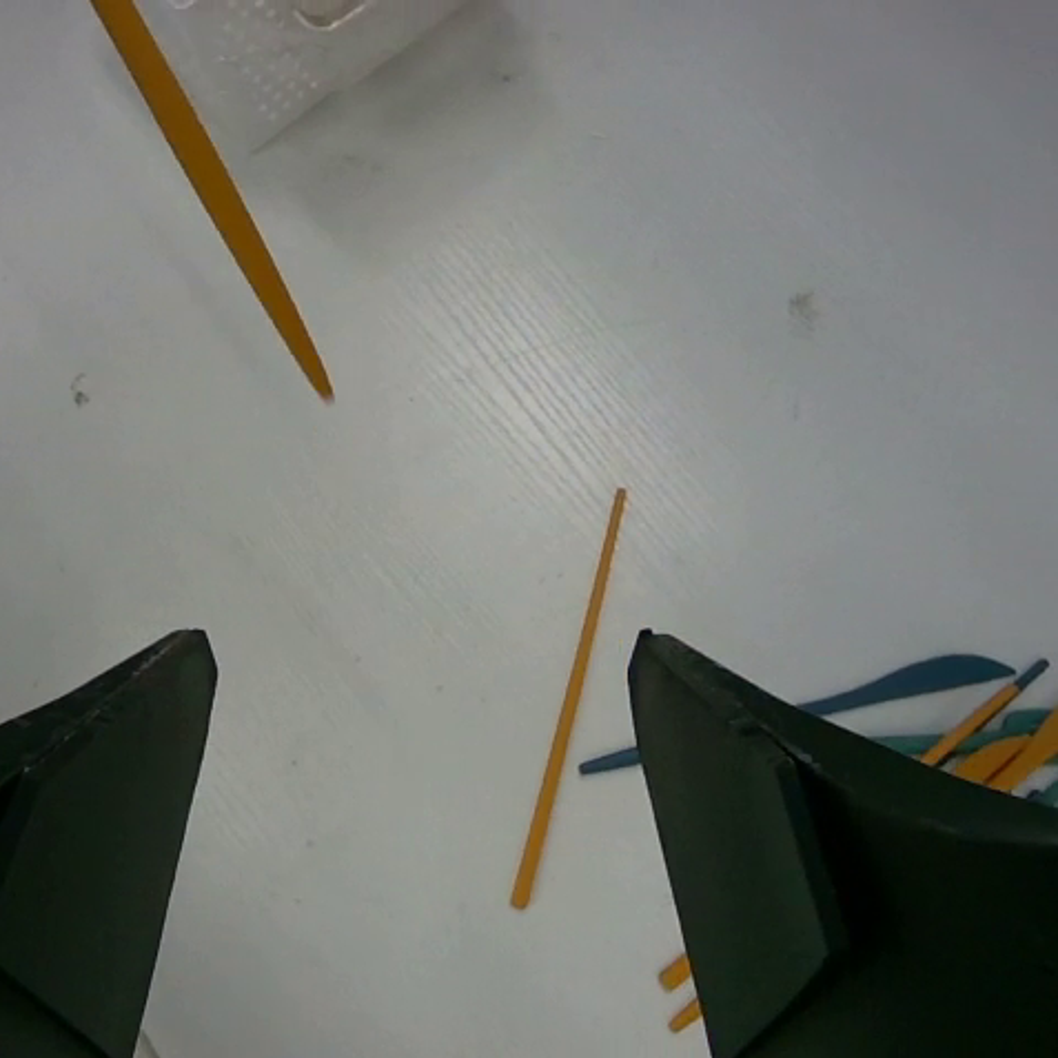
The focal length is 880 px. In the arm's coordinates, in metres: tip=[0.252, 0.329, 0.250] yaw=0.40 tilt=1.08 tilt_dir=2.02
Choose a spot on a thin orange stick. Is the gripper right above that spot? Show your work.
Thin orange stick: pixel (571, 702)
Going straight down, the gripper lands at: (481, 700)
Error right in the picture: about 0.039 m
Error up in the picture: about -0.001 m
Picture right, in the arm's axes = (cos(yaw), sin(yaw)) = (cos(0.40), sin(0.40)) = (0.921, 0.389)
Picture up, in the arm's axes = (-sin(yaw), cos(yaw)) = (-0.389, 0.921)
Move = error right * picture right + error up * picture up = 0.039 * (0.921, 0.389) + (-0.001) * (-0.389, 0.921) = (0.036, 0.014) m
Goal = tip + move = (0.252, 0.329) + (0.036, 0.014) = (0.288, 0.343) m
Distance to move = sqrt(0.036^2 + 0.014^2) = 0.039 m
Lined up (within 0.02 m)? 0.039 >= 0.02, so no
